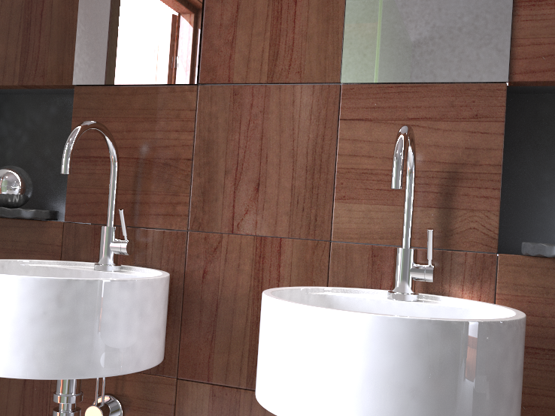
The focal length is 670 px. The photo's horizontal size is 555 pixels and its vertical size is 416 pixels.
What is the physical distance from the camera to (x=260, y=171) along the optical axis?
1387 millimetres

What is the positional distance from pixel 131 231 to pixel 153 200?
88mm

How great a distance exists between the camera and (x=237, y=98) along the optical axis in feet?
4.63

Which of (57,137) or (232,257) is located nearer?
(232,257)

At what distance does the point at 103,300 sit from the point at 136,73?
0.59 m

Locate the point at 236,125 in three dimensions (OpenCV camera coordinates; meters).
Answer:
(-0.09, -0.17, 1.41)

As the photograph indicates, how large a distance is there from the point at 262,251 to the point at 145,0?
0.63m

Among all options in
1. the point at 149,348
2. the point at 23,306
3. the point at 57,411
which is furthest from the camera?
the point at 57,411

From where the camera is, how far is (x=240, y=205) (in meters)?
1.40

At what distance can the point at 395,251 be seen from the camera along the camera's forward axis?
1236 mm

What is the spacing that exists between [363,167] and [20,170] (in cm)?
81

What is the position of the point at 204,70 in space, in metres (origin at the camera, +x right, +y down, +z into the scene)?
(-0.16, -0.30, 1.44)

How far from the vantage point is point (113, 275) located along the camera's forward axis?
1.39m

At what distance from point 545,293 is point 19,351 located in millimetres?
913

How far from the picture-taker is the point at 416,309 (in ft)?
3.92

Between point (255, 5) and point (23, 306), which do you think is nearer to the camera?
point (23, 306)

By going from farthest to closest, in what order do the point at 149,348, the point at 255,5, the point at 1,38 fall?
1. the point at 1,38
2. the point at 255,5
3. the point at 149,348

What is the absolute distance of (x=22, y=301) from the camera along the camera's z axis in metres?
1.08

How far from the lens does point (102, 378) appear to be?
1.48 m

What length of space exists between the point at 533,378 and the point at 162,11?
106cm

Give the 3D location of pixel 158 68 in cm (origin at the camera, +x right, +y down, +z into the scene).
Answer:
(-26, -31, 147)

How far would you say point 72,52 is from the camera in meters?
1.55

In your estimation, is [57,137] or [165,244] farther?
[57,137]
